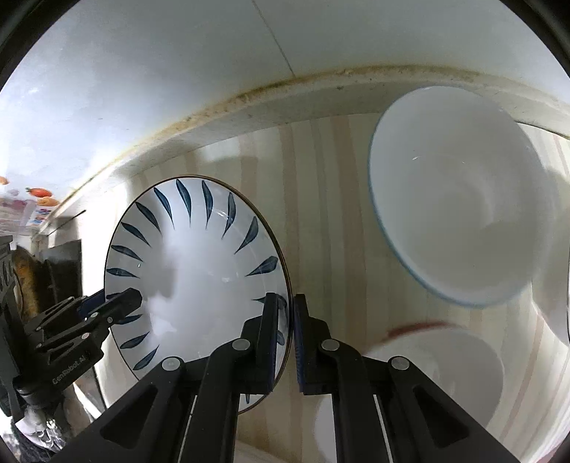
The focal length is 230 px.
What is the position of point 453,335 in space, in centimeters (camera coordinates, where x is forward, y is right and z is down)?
(11.4, 12.0, 7.1)

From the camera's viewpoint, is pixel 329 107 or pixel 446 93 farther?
pixel 329 107

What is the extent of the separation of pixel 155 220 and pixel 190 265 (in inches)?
1.92

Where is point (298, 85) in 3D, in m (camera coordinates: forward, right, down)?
(0.123, 0.009, -0.094)

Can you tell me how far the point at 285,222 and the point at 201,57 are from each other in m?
0.12

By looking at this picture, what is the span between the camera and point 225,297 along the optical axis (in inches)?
5.80

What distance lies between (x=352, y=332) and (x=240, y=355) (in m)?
0.10

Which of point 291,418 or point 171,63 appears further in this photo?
point 291,418

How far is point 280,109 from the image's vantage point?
14.4cm

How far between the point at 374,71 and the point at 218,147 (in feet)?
0.47

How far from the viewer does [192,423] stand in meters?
0.04

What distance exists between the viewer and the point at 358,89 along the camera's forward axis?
0.12 m

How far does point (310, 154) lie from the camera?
0.17 m

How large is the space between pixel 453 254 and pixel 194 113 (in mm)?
209

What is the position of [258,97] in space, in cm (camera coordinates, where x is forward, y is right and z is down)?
(13.2, -1.7, -9.0)

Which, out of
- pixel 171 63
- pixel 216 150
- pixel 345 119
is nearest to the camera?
pixel 171 63

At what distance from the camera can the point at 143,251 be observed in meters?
0.17

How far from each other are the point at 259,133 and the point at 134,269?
0.16 metres

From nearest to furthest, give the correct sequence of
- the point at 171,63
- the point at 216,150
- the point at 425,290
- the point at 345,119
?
the point at 171,63, the point at 425,290, the point at 345,119, the point at 216,150

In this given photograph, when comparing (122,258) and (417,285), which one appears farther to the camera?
(122,258)

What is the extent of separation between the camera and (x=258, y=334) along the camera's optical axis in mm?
84

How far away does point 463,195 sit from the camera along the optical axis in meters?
0.12

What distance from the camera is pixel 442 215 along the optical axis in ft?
0.42
